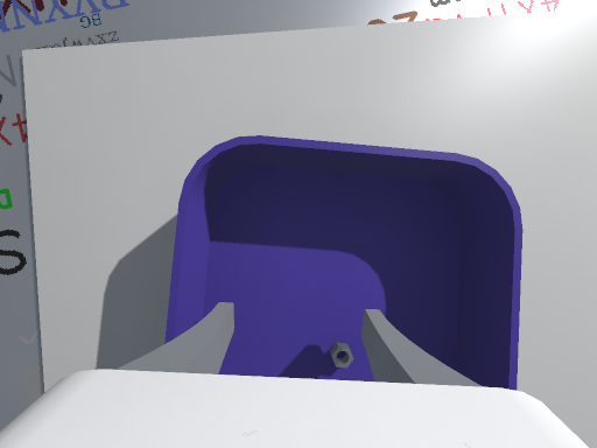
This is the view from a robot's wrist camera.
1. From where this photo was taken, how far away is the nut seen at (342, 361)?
11.9 centimeters
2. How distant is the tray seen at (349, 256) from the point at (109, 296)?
12.5 centimeters
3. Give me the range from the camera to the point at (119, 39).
13.0 centimeters
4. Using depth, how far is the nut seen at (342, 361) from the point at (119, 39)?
20.8 centimeters
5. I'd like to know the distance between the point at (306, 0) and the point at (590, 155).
18.3 centimeters
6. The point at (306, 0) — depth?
13.4 centimeters
